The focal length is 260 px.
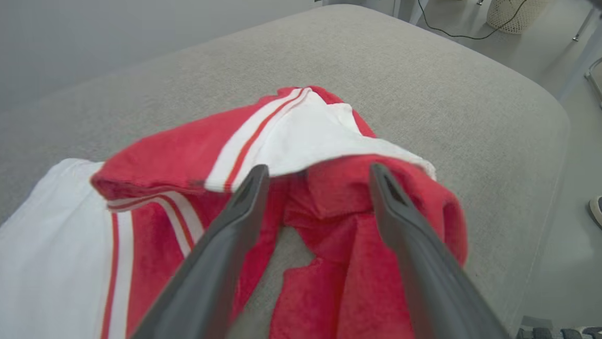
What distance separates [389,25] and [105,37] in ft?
1.813

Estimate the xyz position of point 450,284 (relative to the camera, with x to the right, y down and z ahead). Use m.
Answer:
(0.035, 0.027, 0.060)

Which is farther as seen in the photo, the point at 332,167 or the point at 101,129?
the point at 101,129

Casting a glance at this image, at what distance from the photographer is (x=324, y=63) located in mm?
343

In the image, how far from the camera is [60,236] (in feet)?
0.539

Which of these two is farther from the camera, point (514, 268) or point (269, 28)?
point (269, 28)

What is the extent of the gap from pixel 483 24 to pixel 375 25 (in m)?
1.752

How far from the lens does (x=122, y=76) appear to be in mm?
282

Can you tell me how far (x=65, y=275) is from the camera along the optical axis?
15.1 centimetres

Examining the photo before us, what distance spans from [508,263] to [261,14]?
2.301 ft

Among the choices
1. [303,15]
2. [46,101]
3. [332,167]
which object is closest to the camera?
[332,167]

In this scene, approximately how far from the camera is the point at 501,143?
29.5 cm

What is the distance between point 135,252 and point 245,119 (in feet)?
0.343

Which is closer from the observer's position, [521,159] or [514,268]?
[514,268]

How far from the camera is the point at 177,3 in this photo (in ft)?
1.637

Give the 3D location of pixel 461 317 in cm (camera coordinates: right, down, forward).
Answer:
(3.4, 3.2, 5.4)

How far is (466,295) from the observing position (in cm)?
5.7

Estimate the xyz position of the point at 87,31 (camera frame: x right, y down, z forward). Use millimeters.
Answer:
(-386, -249, 439)

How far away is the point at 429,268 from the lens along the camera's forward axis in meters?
0.064

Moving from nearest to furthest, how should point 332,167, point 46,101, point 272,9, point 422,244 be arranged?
point 422,244 → point 332,167 → point 46,101 → point 272,9

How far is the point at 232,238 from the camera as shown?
0.073 m

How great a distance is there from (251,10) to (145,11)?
24.3cm

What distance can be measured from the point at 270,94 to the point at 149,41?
40.8 cm
